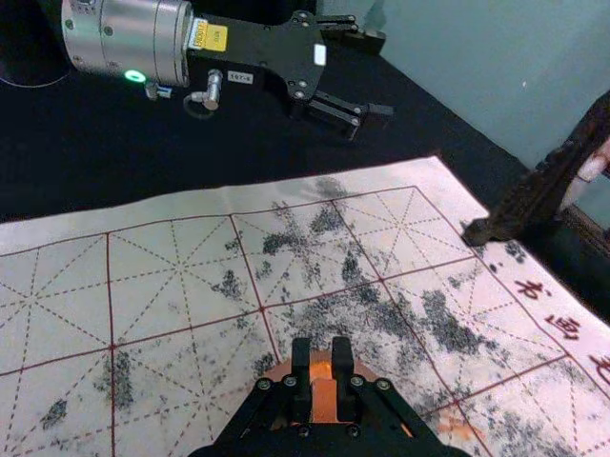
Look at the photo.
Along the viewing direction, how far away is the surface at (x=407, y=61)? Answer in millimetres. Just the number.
591

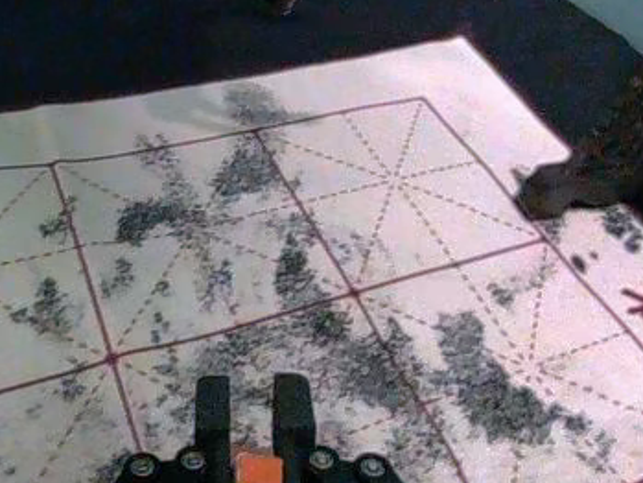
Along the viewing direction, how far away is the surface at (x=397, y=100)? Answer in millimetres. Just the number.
378

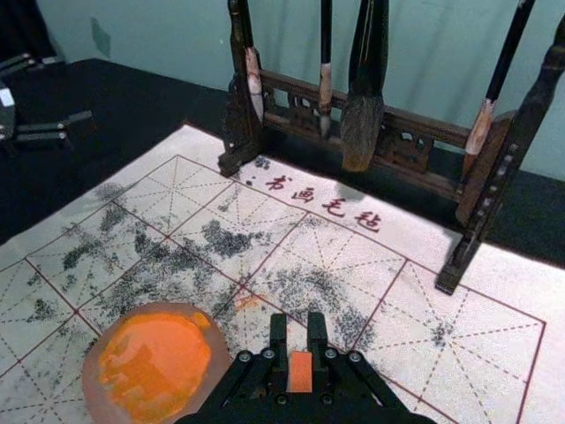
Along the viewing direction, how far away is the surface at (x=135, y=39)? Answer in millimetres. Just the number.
602

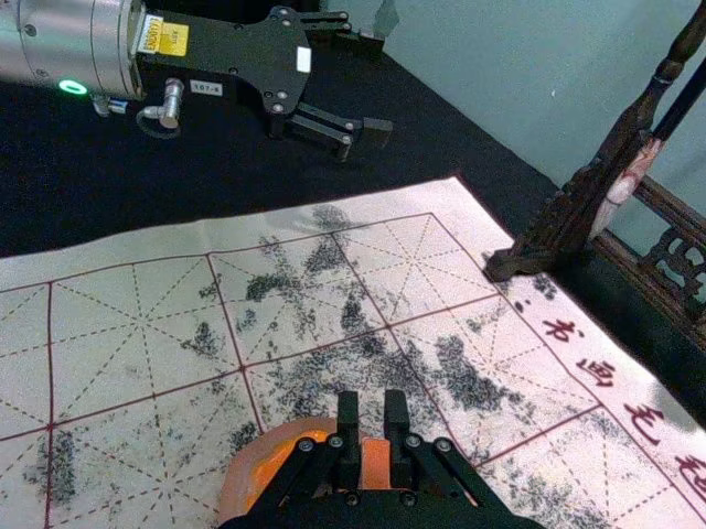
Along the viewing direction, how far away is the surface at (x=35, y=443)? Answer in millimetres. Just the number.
212

